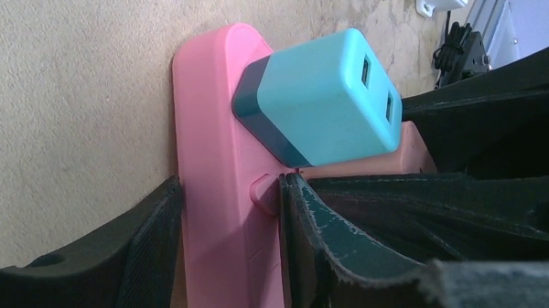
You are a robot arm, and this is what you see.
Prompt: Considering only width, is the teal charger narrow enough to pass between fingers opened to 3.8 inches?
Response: yep

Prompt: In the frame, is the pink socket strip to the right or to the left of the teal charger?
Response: left

